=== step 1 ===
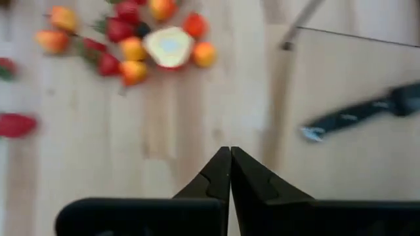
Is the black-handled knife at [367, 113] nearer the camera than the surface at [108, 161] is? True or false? True.
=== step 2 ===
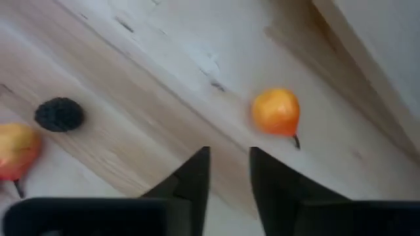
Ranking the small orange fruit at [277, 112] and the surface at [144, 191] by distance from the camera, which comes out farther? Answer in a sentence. Of the small orange fruit at [277, 112] and the surface at [144, 191], the one with the larger depth is the surface at [144, 191].
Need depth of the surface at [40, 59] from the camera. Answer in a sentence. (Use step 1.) The distance from the camera to the surface at [40, 59] is 11.4 inches.
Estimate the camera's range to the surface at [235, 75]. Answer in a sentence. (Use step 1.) The camera sees the surface at [235, 75] at a depth of 11.4 inches.
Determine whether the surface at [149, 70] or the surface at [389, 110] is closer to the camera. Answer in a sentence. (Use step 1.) Of the surface at [149, 70] and the surface at [389, 110], the lower depth value goes to the surface at [389, 110].
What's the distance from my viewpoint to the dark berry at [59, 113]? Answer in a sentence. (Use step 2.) Seen from the camera, the dark berry at [59, 113] lies at a depth of 5.1 inches.
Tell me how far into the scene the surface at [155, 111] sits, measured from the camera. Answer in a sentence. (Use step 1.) The camera is separated from the surface at [155, 111] by 11.1 inches.
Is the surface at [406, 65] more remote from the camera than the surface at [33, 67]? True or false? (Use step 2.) False.
